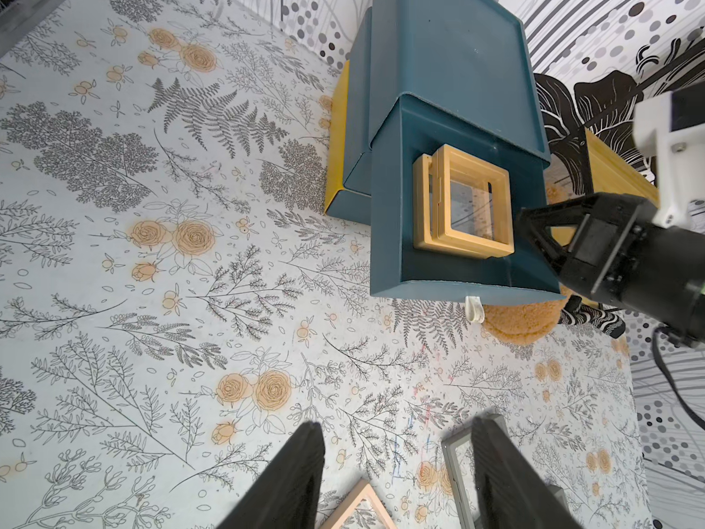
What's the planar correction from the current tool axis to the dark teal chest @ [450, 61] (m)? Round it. right 0.06 m, up 0.12 m
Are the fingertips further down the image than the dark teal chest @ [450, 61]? yes
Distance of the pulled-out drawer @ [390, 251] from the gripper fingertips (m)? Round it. approximately 0.15 m
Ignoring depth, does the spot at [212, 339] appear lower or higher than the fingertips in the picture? higher
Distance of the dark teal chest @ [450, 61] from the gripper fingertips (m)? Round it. approximately 0.31 m
